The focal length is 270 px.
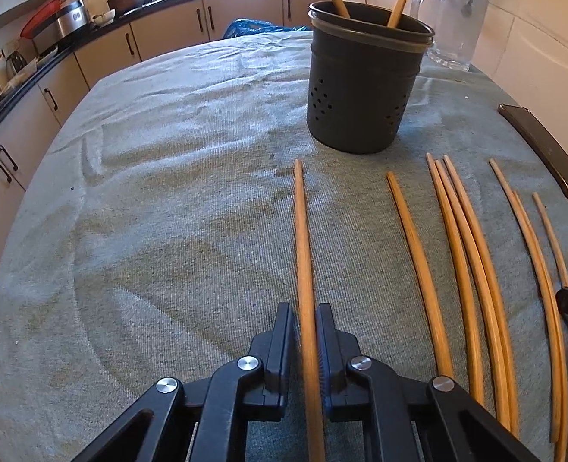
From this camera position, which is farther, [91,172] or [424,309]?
[91,172]

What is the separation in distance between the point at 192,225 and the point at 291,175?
0.072 metres

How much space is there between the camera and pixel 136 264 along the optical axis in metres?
0.145

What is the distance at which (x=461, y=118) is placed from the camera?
21.9 cm

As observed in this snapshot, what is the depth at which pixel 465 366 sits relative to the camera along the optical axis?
0.103 m

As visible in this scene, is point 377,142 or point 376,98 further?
point 377,142

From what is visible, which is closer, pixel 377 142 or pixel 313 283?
pixel 313 283

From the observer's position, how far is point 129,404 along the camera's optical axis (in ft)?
0.330

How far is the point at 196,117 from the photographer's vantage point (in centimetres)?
22.4

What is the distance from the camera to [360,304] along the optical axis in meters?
0.127

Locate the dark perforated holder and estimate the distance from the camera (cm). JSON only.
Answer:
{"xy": [361, 98], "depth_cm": 14.7}

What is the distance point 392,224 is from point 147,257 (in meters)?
0.151

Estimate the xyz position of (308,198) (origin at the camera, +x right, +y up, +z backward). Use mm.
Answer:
(15, 20, -165)

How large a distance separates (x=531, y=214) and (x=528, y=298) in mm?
84

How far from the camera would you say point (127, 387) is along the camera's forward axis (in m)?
0.106

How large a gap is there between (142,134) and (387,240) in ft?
0.768

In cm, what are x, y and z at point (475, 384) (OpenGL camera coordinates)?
(9.6, -7.8, -9.1)

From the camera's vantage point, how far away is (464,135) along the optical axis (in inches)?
8.00
